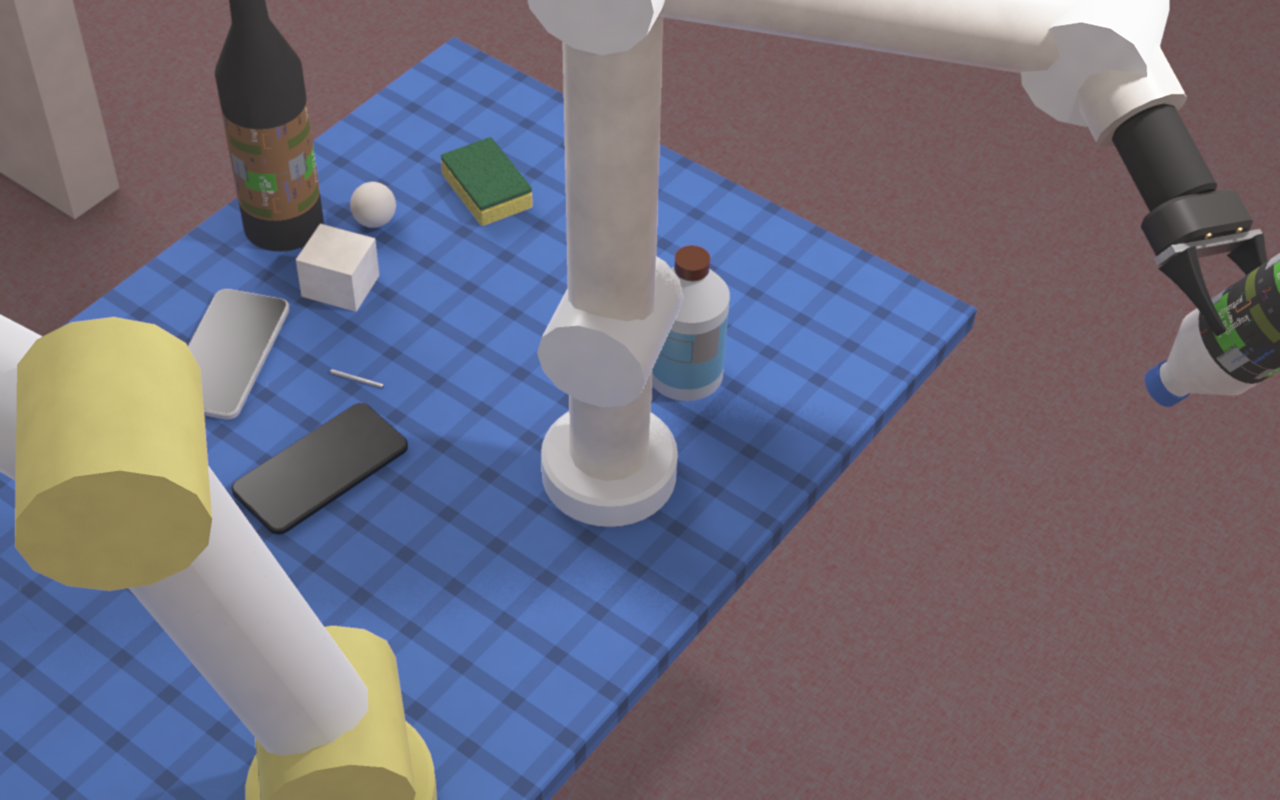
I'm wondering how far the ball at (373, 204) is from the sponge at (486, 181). roughly 0.11 meters
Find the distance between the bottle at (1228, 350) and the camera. roughly 1.23 meters
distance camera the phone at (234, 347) roughly 1.67 meters
